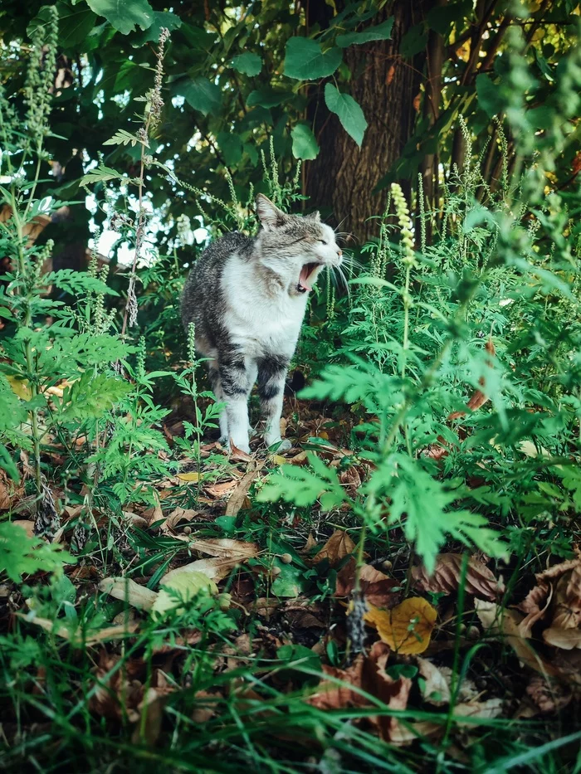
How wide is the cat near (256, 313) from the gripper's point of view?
Maybe 17.5 cm.
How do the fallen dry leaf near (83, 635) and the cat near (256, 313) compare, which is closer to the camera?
Pretty sure it's the fallen dry leaf.
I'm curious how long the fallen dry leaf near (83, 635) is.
Around 9.5 cm, longest side.
